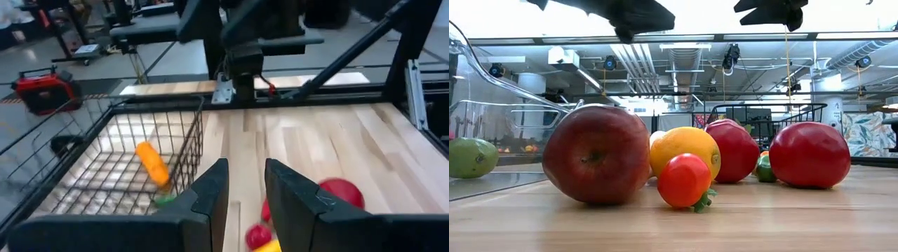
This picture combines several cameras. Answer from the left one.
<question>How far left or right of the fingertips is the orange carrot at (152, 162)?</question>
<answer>146 millimeters left</answer>
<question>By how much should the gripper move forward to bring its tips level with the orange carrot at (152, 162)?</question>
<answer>271 millimeters</answer>
